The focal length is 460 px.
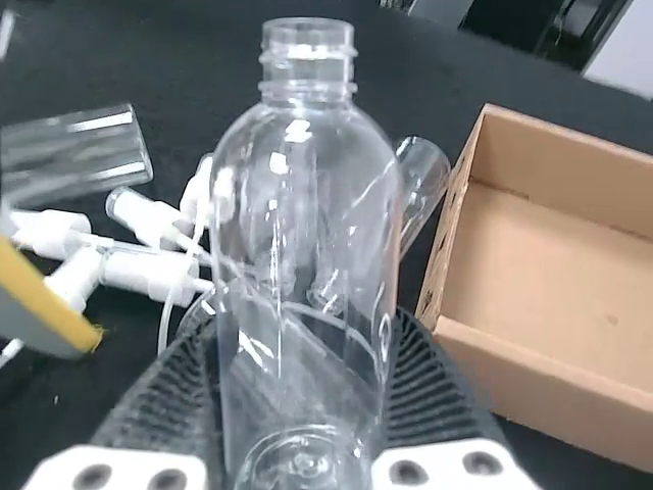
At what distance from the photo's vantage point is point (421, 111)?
0.395 meters

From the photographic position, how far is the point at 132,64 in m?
0.375

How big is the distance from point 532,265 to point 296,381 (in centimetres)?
23.4

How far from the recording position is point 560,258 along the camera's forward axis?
1.037ft

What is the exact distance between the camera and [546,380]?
0.192m

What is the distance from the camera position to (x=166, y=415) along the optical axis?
11.5cm

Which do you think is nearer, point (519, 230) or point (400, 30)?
point (519, 230)

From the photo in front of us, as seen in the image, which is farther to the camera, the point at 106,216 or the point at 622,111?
the point at 622,111

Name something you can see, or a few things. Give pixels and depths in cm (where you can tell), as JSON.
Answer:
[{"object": "clear bottle", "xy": [306, 246]}, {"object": "cardboard box", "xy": [571, 265], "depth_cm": 31.3}]

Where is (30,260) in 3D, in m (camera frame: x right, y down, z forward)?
(-0.153, 0.011, 0.244)

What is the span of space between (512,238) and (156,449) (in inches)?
11.03

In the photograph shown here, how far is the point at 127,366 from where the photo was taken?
215 mm

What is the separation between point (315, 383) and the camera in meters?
0.130

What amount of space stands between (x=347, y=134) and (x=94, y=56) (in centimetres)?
34.0

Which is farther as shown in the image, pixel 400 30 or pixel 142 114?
pixel 400 30

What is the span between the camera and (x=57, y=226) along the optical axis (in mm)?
238

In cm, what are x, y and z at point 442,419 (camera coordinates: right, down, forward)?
(2.9, 4.3, 11.2)

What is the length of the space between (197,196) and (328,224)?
0.495 ft
